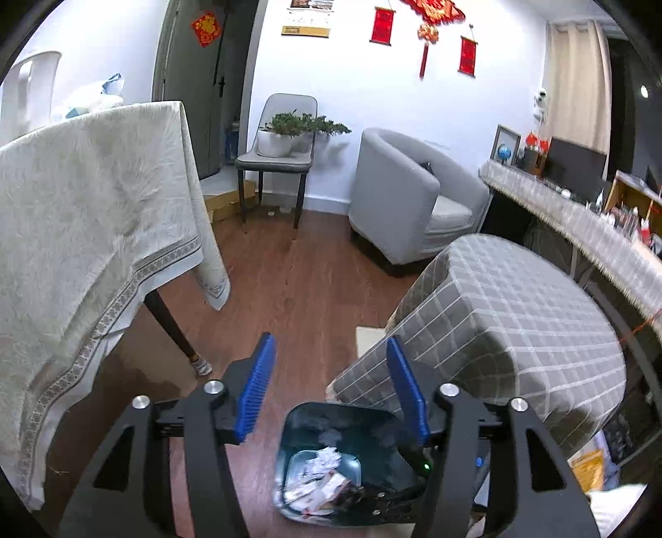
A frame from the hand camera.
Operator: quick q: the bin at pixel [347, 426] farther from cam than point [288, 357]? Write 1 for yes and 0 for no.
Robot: 0
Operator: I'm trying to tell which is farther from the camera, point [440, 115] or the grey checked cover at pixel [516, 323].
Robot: point [440, 115]
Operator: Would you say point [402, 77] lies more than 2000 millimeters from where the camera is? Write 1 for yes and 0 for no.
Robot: 0
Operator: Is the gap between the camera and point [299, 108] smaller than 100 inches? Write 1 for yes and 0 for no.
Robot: 1
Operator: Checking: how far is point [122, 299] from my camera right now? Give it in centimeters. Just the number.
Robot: 25.7
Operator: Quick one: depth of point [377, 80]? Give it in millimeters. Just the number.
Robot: 1264
